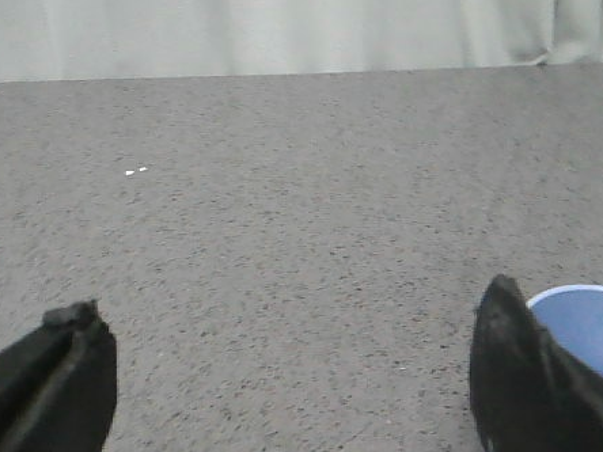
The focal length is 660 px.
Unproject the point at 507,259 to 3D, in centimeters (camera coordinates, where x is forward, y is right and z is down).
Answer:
(47.7, 14.7, 2.4)

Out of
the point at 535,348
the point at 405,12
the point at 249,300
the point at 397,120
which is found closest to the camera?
the point at 535,348

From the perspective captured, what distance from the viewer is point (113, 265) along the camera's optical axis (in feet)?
1.58

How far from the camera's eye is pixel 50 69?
27.71 inches

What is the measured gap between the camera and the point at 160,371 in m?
0.41

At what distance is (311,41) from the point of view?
0.70 m

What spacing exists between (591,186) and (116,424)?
0.41 meters

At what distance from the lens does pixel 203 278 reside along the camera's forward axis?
0.47 meters

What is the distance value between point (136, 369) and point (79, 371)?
324 mm

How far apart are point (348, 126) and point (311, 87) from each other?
0.09 metres

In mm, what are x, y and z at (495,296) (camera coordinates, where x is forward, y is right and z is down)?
(108, 31, 11)

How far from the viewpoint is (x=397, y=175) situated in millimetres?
562

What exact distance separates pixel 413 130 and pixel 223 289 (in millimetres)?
262

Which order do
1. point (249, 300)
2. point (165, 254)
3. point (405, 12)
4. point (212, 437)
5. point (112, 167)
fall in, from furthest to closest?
point (405, 12) → point (112, 167) → point (165, 254) → point (249, 300) → point (212, 437)

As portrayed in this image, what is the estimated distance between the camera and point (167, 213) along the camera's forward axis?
0.53 metres

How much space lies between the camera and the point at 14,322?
0.44m

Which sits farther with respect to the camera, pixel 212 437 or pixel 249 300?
pixel 249 300

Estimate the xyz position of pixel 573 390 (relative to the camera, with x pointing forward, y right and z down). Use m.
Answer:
(0.084, 0.034, 0.021)

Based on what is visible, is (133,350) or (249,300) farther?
(249,300)

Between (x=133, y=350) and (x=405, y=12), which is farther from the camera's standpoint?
(x=405, y=12)

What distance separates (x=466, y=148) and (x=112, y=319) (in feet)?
1.11

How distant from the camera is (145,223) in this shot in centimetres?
51.8

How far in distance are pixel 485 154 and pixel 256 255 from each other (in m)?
0.24
